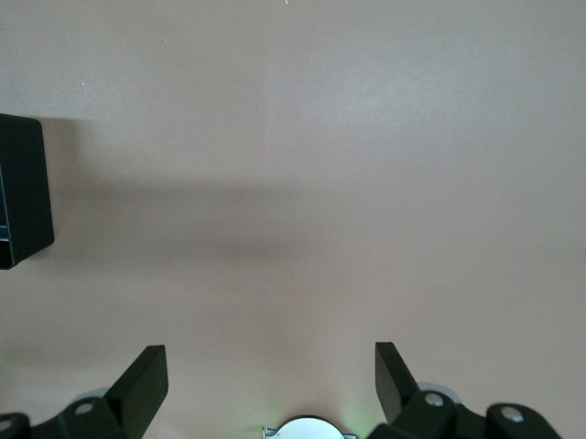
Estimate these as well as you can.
How far does the camera sit from the spot at (438, 164) (cm)? Return JSON.
Answer:
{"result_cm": 56.9}
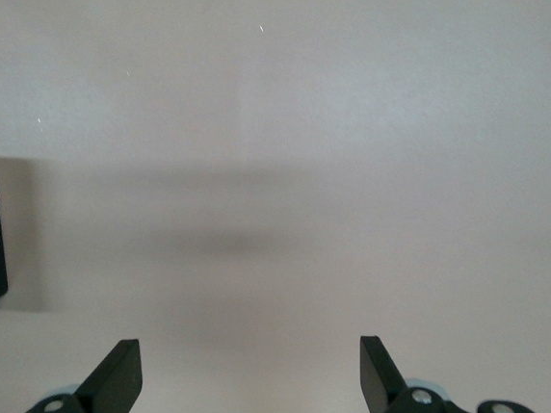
How far does the camera sit from the spot at (111, 293) (cm)? Return JSON.
Answer:
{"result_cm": 59.8}
